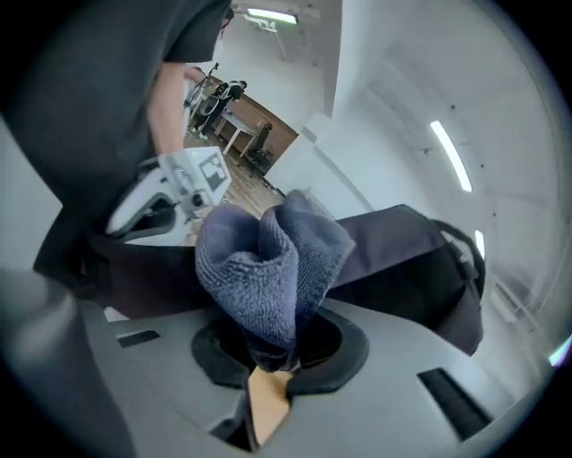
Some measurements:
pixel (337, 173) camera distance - 293.5 cm.
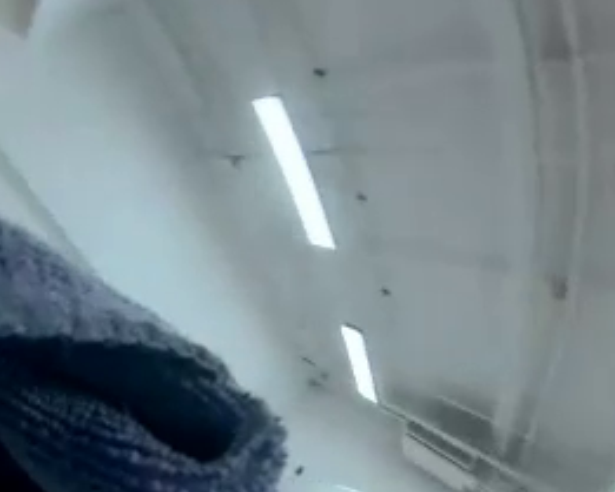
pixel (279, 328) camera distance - 493.6 cm.
